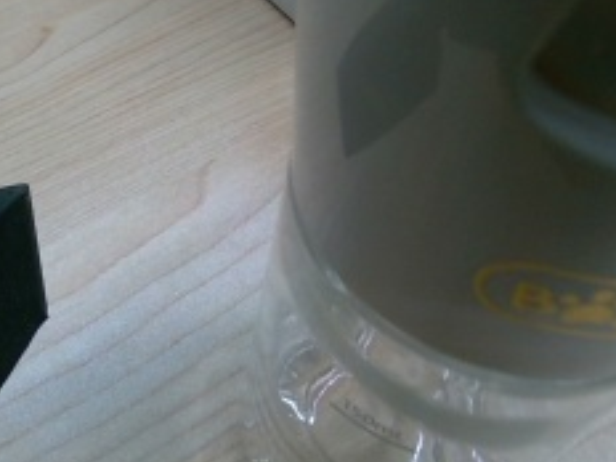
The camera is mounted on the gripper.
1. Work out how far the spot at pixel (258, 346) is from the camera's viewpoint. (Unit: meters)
~0.157 m
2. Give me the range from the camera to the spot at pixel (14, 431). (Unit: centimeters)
~14.2 cm
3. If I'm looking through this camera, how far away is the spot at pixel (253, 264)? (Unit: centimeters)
~17.1 cm
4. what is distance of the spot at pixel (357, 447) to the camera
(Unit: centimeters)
~13.5 cm
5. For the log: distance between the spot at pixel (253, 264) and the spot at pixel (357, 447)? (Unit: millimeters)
~60 mm
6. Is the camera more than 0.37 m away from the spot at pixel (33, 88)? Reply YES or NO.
NO
